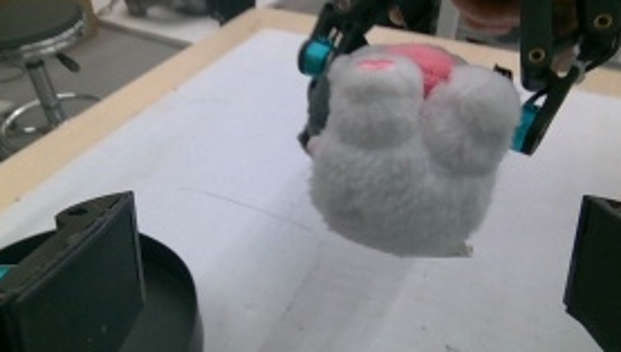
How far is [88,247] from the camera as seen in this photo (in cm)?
7.4

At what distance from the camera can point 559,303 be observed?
31.1 cm

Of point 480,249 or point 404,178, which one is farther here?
point 480,249

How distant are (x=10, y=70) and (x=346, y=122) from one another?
2.304 metres

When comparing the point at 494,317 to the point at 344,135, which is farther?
the point at 494,317

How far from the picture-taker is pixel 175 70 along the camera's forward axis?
60.7cm

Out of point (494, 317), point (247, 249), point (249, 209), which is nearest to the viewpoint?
point (494, 317)

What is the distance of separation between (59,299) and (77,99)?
5.632ft

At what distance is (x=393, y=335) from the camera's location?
29.1 cm

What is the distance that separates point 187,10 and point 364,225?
2.476 meters

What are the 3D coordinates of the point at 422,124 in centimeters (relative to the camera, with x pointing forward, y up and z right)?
(12.2, 1.3, 2.8)

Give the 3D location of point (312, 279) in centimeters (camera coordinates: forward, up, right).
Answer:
(32.5, -6.9, 0.2)

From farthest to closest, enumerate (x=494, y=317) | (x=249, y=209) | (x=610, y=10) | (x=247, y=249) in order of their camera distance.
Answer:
(x=249, y=209)
(x=247, y=249)
(x=494, y=317)
(x=610, y=10)

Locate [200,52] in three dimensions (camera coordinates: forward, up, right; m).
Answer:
(0.647, 0.163, -0.145)

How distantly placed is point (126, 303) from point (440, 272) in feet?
0.903

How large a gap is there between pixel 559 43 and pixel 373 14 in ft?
0.235

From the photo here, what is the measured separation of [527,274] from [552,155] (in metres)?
0.156

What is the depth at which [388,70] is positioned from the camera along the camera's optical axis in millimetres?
118

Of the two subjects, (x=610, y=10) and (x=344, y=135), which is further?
(x=610, y=10)

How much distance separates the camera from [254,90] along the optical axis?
1.734 ft

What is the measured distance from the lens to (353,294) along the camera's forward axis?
314mm

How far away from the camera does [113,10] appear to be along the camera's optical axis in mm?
2484

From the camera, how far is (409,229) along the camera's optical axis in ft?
0.417
